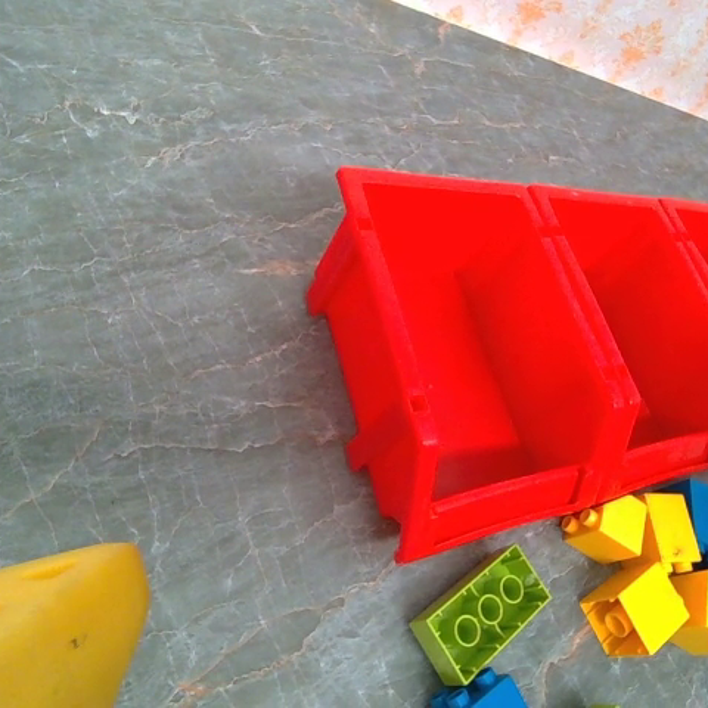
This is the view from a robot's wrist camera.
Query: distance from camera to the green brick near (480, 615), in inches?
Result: Along the camera's viewing axis, the green brick near (480, 615) is 10.4 in out.
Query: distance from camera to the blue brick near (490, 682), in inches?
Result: Along the camera's viewing axis, the blue brick near (490, 682) is 9.8 in out.
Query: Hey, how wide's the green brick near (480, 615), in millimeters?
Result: The green brick near (480, 615) is roughly 35 mm across.
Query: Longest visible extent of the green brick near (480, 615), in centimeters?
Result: From one end to the other, the green brick near (480, 615) is roughly 6.7 cm.
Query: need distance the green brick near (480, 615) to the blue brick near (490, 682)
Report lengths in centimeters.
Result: A string stretched from the green brick near (480, 615) to the blue brick near (490, 682) would measure 2.7 cm.
